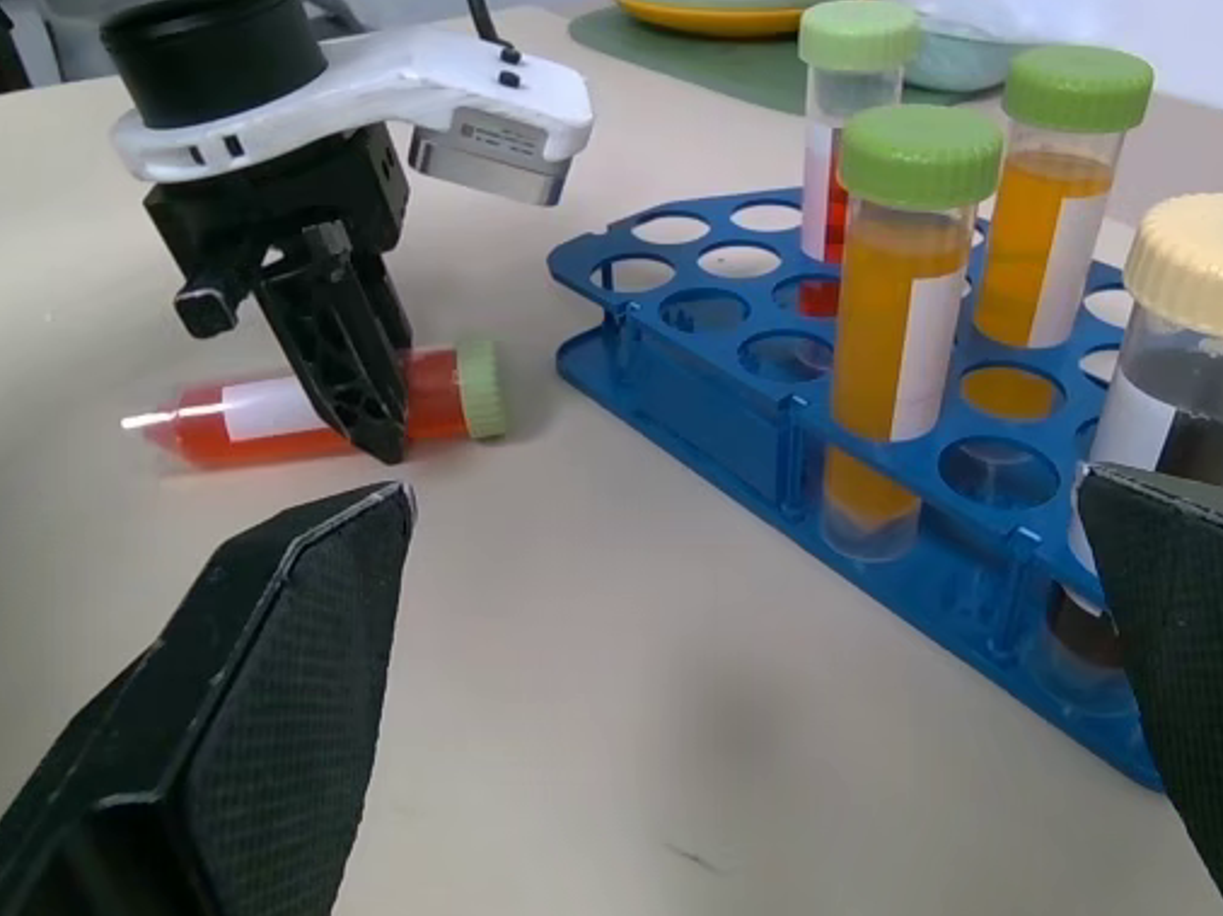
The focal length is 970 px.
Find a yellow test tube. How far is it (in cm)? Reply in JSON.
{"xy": [919, 165], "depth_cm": 20.2}
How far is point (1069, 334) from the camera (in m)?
0.273
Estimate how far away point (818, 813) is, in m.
0.201
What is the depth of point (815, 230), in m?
0.305
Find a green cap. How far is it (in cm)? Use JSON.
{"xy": [1064, 88], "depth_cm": 23.1}
